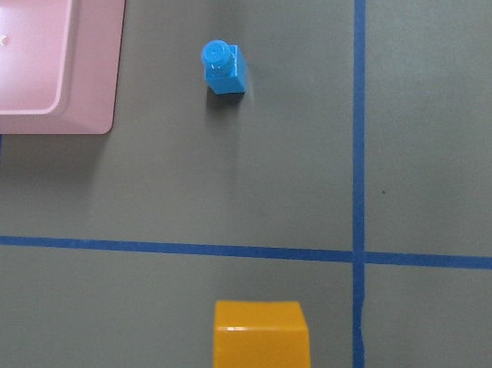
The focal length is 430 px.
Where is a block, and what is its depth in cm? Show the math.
Pixel: (261, 337)
Opposite edges: (213, 353), (309, 353)
Size in pixels = 309 - 213 = 96 px
Actual size ≈ 3.2 cm
Depth = focal length * actual size / size in pixels = 430 * 3.2 / 96 = 14.3 cm
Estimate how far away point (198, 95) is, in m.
0.429
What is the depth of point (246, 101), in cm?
41.5
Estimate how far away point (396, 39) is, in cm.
38.6
